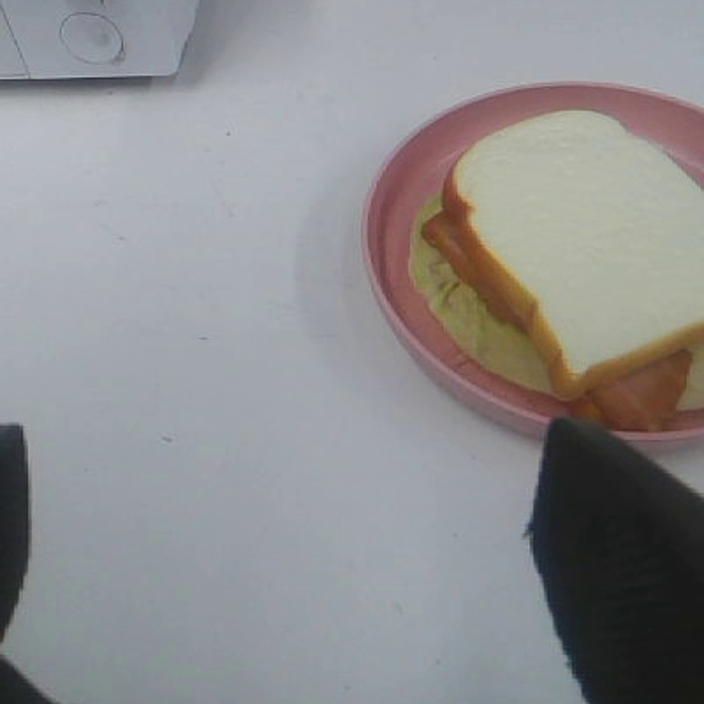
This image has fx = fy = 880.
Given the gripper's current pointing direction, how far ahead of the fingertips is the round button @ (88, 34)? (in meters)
0.422 m
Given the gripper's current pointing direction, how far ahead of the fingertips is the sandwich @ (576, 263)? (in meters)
0.241 m
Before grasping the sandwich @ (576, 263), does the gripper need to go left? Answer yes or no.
no
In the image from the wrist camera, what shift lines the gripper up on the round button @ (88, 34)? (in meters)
0.102 m left and 0.012 m up
